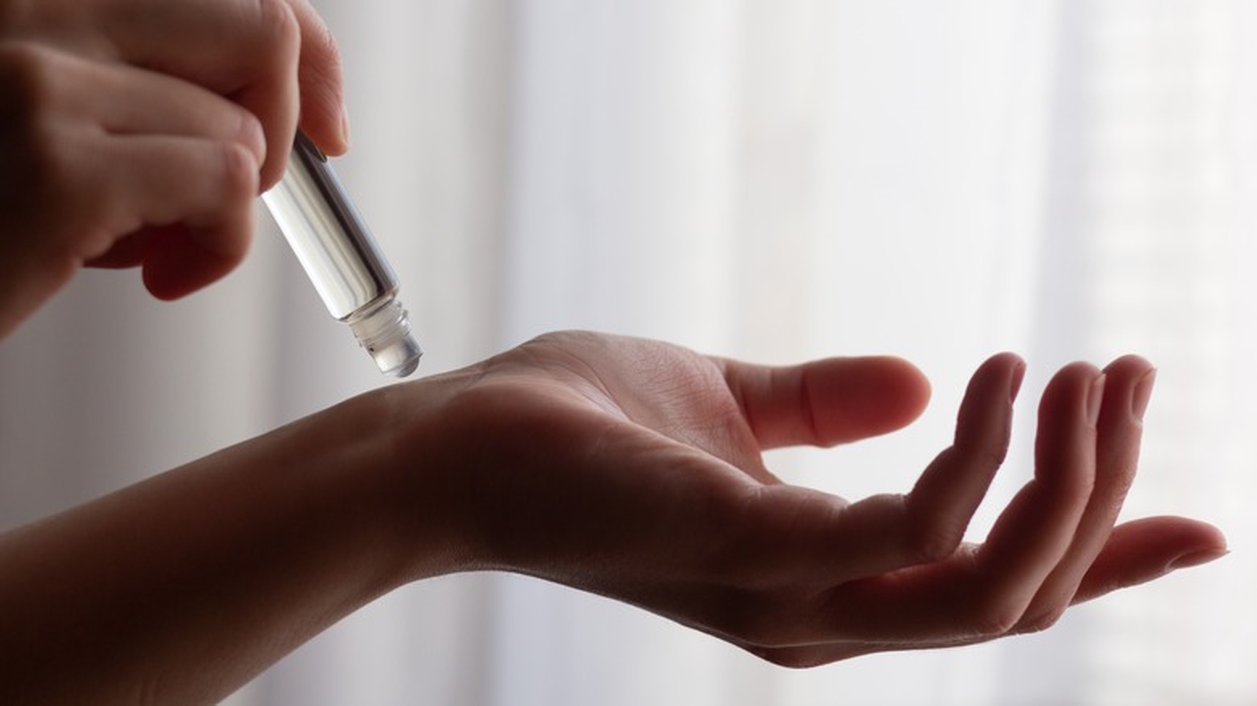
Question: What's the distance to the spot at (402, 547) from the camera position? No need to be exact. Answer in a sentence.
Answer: It's about 385 mm away.

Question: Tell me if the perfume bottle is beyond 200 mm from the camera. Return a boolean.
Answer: True

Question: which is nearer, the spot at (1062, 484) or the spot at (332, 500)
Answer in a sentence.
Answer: That's the spot at (1062, 484).

